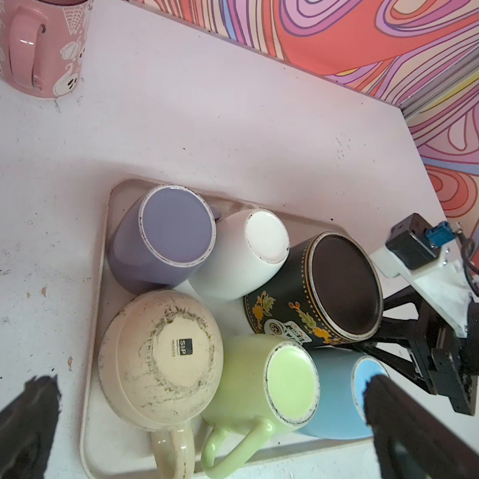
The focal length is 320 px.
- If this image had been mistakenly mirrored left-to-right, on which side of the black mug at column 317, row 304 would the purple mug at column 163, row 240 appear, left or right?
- right
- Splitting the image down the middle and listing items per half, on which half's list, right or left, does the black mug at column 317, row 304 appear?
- right
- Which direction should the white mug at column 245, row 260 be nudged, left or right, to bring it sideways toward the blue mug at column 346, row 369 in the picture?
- right
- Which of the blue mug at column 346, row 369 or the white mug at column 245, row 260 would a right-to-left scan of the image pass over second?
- the white mug
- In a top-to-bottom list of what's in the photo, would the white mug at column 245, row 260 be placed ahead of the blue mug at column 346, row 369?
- yes
